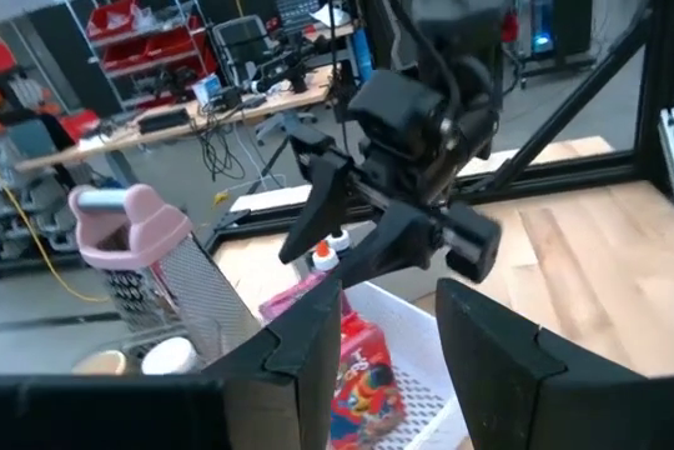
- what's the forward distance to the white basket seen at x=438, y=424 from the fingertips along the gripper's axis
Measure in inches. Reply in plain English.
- Along the tool axis, the white basket seen at x=438, y=424 sits beyond the tool tip by 5.0 in.
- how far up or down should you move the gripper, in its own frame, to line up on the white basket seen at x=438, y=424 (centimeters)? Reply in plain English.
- The up/down move of the end effector in its own frame that lines it up with the white basket seen at x=438, y=424 is 17.4 cm down.
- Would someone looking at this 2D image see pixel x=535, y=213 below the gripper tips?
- No.
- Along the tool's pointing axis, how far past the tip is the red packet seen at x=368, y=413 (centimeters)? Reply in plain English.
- Ignoring sideways offset, the red packet seen at x=368, y=413 is ahead of the fingertips along the gripper's axis by 17.4 cm.
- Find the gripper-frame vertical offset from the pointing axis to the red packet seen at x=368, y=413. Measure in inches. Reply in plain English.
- For the arm to point straight at the red packet seen at x=368, y=413, its up/down shift in the gripper's frame is 8.3 in down.
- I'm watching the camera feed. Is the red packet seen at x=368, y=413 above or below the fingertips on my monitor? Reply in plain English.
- The red packet seen at x=368, y=413 appears below the fingertips in the photo.
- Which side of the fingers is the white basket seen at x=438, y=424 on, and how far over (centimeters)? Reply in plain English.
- For the fingers to line up with the white basket seen at x=438, y=424, the hand should shift 5.0 cm to the right.
